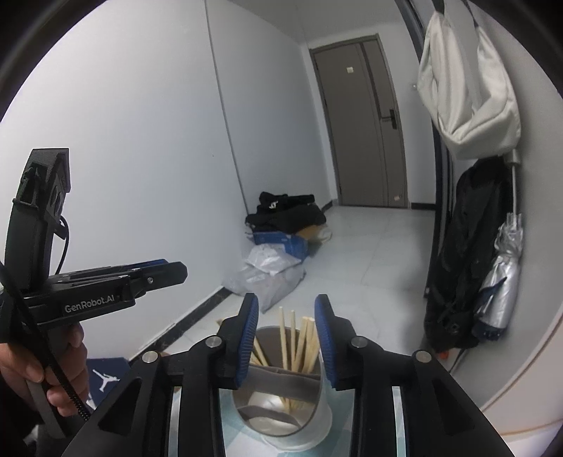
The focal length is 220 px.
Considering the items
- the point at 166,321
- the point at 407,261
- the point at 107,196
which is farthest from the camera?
the point at 407,261

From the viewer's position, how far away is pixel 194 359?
0.068 meters

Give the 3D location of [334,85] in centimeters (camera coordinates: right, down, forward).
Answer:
(52.0, -176.5, 191.3)

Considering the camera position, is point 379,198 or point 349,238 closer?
point 349,238

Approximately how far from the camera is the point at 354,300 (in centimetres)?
108.3

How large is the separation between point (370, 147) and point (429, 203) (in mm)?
888

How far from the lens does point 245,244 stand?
1.442m

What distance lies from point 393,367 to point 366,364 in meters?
0.012

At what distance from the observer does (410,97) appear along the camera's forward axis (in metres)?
1.542

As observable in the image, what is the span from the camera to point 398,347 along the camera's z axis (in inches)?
29.14

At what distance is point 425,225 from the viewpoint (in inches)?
66.10

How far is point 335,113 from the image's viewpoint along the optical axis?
2.078 m

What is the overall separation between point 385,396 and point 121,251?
1.068 m

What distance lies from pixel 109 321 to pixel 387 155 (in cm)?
264.8

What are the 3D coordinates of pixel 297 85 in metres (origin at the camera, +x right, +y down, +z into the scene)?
(0.102, -1.622, 1.797)

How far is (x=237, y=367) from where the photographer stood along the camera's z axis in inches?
2.81

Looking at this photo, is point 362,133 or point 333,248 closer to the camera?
point 333,248
